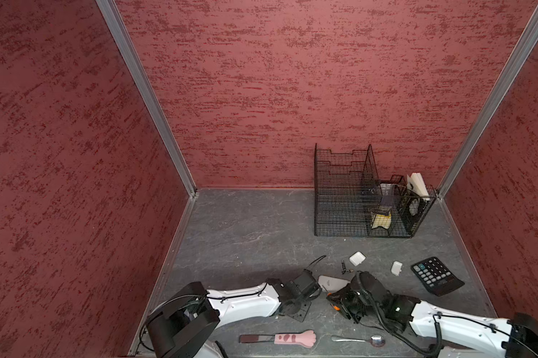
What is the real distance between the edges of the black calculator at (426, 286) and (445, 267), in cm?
10.8
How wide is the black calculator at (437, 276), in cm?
13.7
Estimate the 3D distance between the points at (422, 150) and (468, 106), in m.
0.221
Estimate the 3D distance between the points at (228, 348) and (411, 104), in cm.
103.0
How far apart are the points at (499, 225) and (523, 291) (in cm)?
22.4
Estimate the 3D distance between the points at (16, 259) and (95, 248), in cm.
19.1
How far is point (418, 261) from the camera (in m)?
0.997
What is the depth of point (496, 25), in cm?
76.9
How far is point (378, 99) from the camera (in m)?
0.929
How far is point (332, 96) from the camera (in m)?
0.924
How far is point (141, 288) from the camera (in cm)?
90.2
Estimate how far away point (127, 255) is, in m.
0.834
